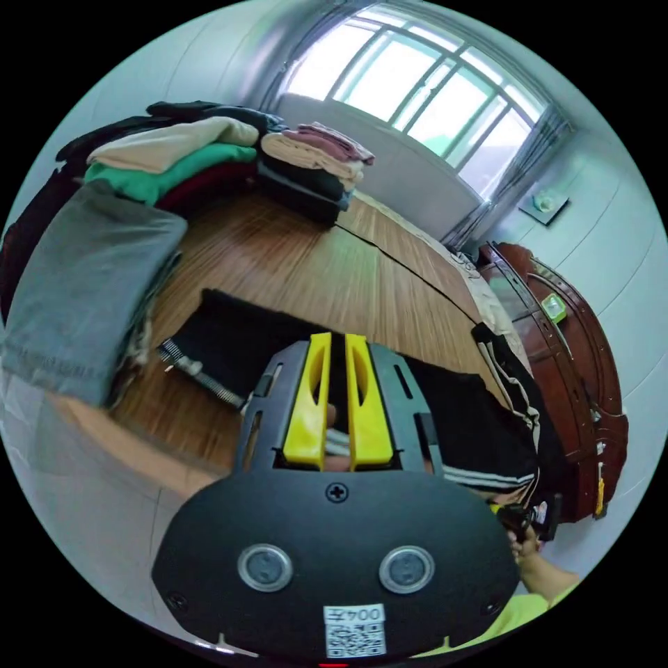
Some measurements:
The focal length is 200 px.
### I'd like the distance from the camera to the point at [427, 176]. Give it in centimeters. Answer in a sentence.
The estimated depth of the point at [427, 176] from the camera is 159.0 cm.

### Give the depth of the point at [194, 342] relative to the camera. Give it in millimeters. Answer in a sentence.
From the lens, the point at [194, 342] is about 234 mm away.

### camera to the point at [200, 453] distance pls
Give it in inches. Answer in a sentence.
From where the picture was taken, the point at [200, 453] is about 7.0 in away.

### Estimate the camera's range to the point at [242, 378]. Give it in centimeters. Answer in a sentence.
The point at [242, 378] appears at a camera distance of 23.8 cm.

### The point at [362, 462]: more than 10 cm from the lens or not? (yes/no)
No

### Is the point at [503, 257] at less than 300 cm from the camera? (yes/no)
Yes

